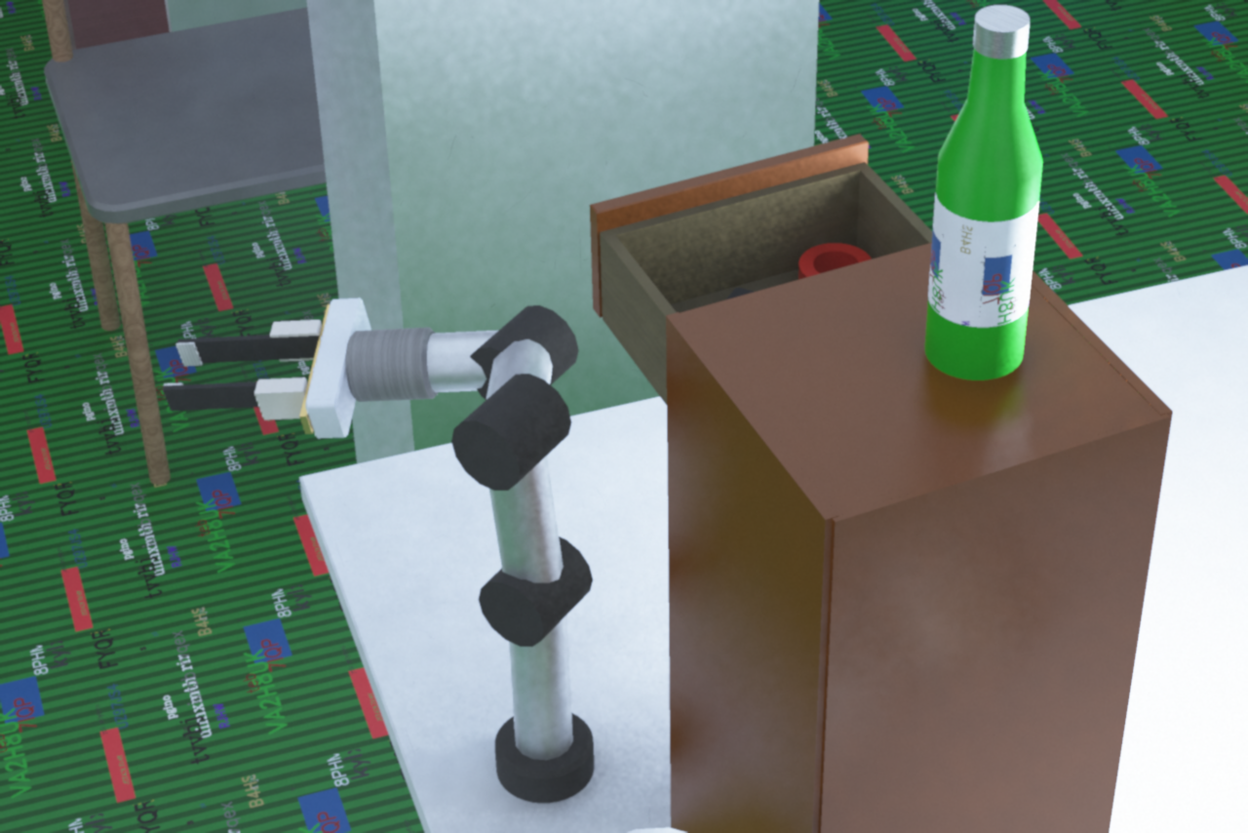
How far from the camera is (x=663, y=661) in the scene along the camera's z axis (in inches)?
81.18

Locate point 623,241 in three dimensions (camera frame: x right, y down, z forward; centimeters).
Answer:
(0.0, -11.8, 170.0)

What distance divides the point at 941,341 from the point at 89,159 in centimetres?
198.7

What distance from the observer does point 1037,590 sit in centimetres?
153.1

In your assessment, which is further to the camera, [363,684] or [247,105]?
[247,105]

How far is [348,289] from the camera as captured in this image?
3.127 metres

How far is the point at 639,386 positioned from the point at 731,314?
54.46 inches

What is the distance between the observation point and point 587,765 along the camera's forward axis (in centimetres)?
193.9

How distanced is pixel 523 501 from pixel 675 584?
0.138 m

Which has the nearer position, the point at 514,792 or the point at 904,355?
the point at 904,355

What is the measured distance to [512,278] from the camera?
9.199 ft

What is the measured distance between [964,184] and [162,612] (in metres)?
2.031

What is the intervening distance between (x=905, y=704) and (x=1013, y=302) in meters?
0.256

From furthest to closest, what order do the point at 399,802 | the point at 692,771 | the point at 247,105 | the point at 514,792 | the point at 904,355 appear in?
the point at 247,105, the point at 399,802, the point at 514,792, the point at 692,771, the point at 904,355

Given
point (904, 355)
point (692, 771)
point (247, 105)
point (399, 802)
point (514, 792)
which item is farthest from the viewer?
point (247, 105)

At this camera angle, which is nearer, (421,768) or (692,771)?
(692,771)

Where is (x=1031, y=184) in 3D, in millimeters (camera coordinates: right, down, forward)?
(233, -133, 1442)

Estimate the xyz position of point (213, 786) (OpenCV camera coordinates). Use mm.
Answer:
(-494, 445, 3024)

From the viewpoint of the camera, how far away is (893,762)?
1.570 meters

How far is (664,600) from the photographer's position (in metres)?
2.120

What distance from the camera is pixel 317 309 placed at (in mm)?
3783

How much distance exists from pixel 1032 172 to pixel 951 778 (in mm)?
407

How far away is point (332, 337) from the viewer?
76.31 inches
